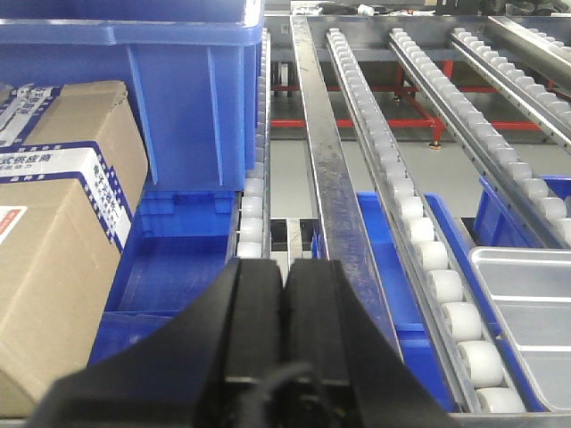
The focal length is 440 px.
Estimate the distance between the camera and the point at (293, 373). Round it. roughly 8 cm
Estimate the distance between the camera and the tray at (526, 303). Round it. roughly 34 cm
Estimate the distance between the camera and the point at (305, 106). Round it. roughly 64 cm
Estimate the distance between the camera and the point at (449, 23). Round it. roughly 105 cm
Estimate the distance between the camera and the point at (202, 358). Round it. roughly 7 cm
Estimate the distance between the camera and the point at (94, 292). Round it. roughly 29 cm
Estimate the distance between the camera and the point at (310, 34). Round it. roughly 102 cm
Please report the distance between the lens and the point at (20, 106). Round it. roughly 35 cm
